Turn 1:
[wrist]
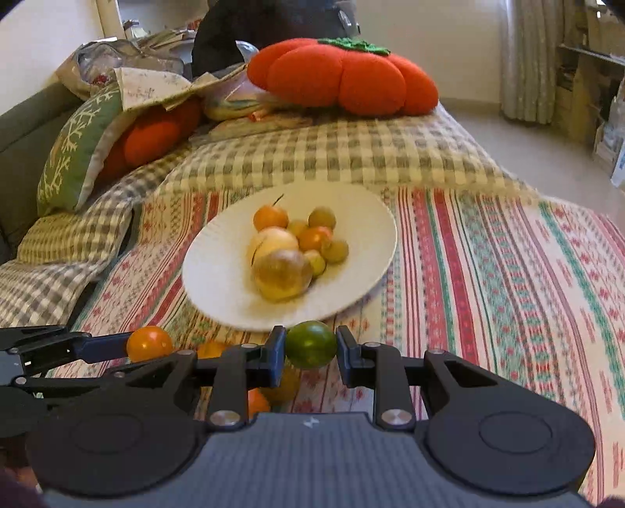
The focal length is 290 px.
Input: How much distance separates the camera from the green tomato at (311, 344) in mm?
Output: 130
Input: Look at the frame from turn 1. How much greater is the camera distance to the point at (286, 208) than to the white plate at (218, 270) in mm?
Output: 51
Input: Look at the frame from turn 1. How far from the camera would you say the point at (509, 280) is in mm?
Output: 243
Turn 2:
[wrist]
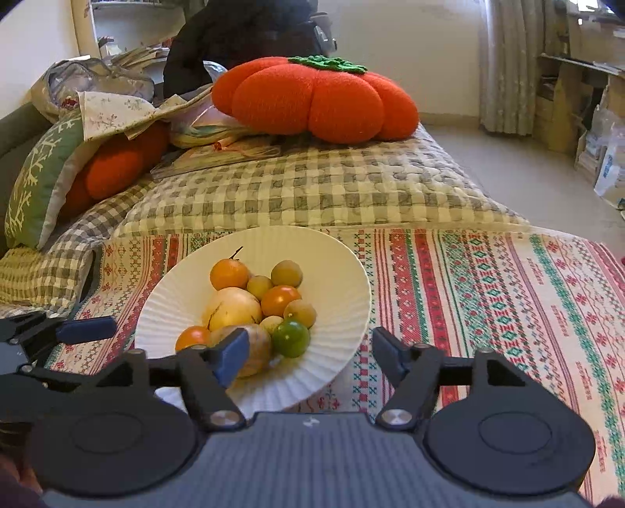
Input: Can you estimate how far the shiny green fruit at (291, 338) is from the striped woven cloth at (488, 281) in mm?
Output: 215
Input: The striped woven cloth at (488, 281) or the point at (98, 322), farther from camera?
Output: striped woven cloth at (488, 281)
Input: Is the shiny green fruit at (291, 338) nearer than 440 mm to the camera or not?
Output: yep
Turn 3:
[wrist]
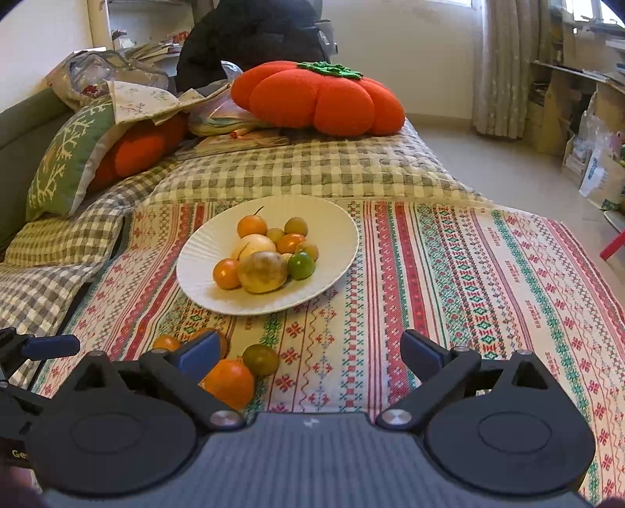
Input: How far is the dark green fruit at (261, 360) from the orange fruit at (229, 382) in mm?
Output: 37
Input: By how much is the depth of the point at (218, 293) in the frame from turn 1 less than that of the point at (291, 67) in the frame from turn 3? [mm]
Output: 243
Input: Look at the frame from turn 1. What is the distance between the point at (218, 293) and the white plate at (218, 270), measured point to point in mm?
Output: 37
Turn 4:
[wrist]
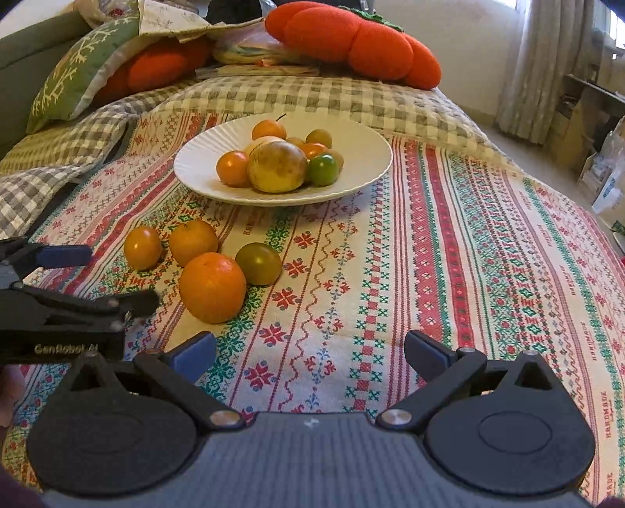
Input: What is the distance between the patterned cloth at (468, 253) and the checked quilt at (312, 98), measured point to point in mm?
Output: 295
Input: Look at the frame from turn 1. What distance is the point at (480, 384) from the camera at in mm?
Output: 68
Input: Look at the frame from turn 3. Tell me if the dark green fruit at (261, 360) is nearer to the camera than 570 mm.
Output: yep
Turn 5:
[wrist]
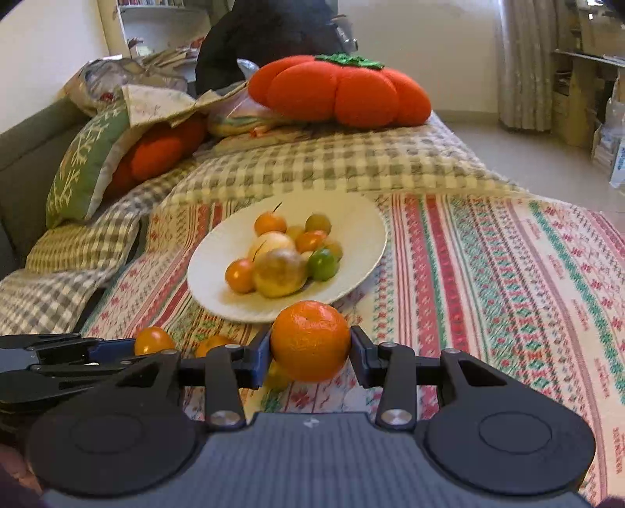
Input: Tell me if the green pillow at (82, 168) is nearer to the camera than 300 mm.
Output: nope
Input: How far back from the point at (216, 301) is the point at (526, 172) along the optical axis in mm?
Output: 886
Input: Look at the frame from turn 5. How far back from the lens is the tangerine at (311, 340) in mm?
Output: 118
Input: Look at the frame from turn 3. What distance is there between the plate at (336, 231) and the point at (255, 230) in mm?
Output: 99
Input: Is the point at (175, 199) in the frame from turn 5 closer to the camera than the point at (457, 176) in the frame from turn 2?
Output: nope
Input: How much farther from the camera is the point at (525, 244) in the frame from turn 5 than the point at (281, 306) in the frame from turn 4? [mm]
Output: 90
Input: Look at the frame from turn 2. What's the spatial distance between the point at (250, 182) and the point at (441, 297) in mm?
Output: 275
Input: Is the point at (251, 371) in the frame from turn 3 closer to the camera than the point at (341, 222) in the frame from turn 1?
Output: yep
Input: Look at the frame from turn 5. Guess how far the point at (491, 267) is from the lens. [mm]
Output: 268
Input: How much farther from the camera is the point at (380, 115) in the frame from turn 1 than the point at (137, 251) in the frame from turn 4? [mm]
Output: 237
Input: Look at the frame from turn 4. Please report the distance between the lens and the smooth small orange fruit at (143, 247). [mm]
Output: 198
